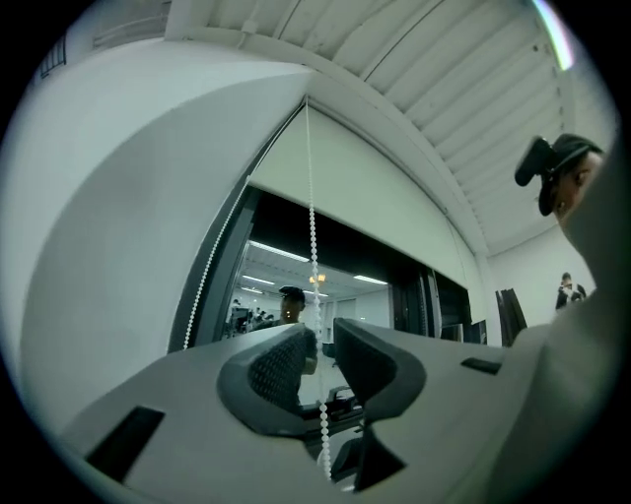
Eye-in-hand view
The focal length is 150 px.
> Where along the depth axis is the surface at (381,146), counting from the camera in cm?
Approximately 83.1 centimetres.
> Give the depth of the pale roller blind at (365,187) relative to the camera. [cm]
Approximately 54.4 centimetres.
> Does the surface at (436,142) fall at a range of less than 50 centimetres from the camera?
No.
